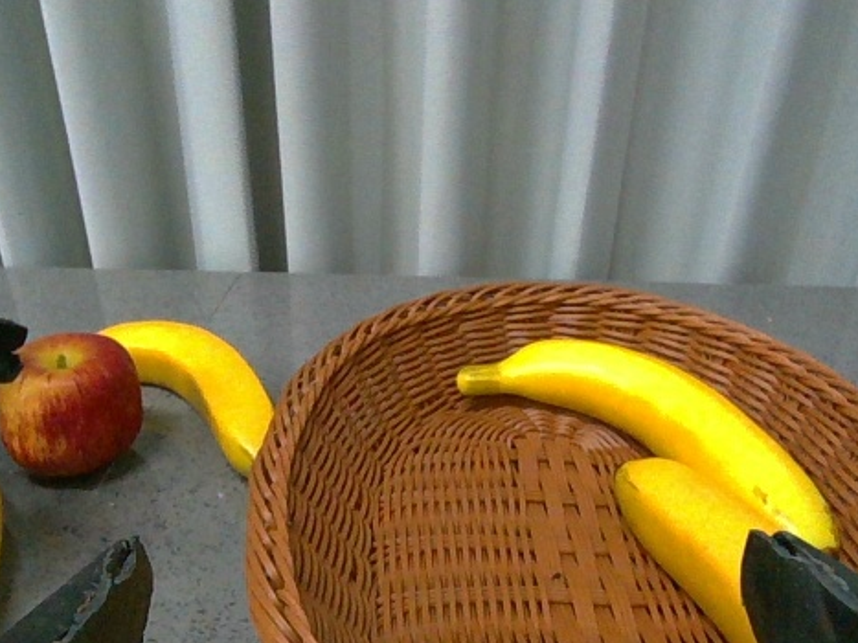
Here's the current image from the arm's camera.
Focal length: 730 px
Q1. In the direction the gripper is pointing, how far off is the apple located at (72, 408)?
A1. About 22.3 cm.

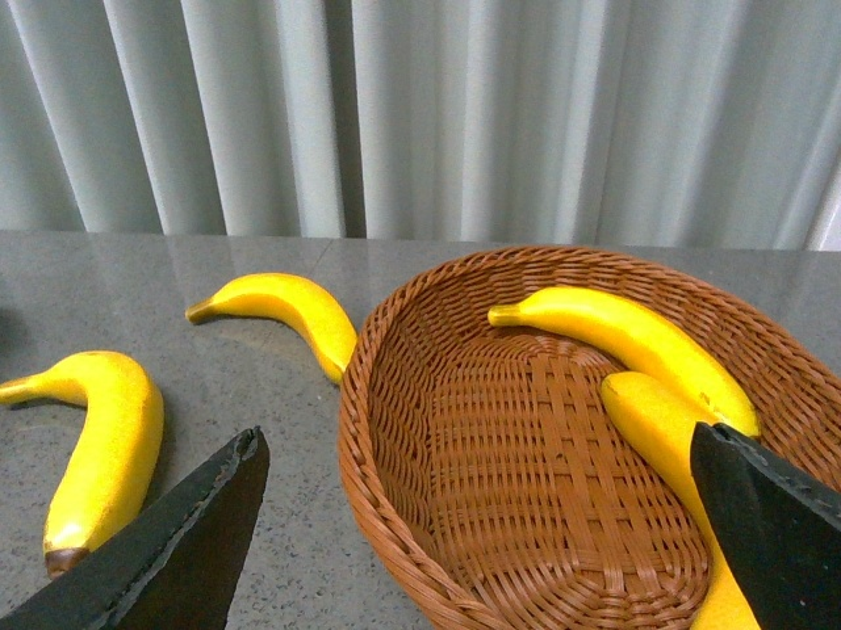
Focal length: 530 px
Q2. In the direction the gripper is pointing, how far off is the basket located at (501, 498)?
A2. About 11.7 cm.

